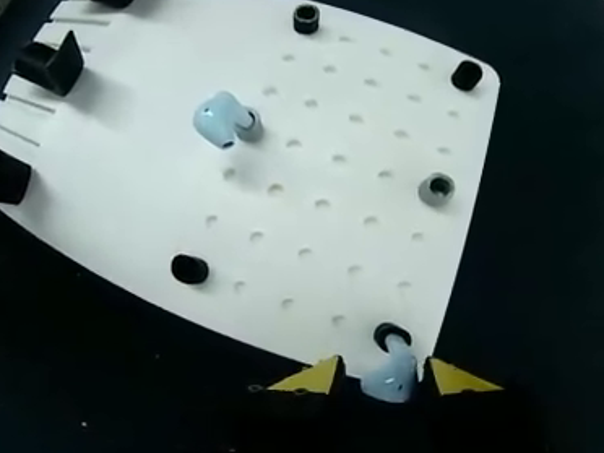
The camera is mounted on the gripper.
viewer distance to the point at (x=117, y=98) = 0.15 m
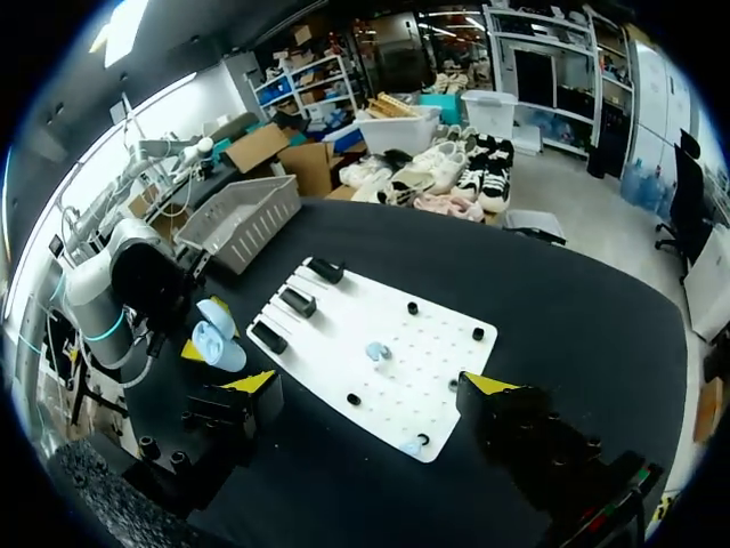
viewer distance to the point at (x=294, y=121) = 3.15 m
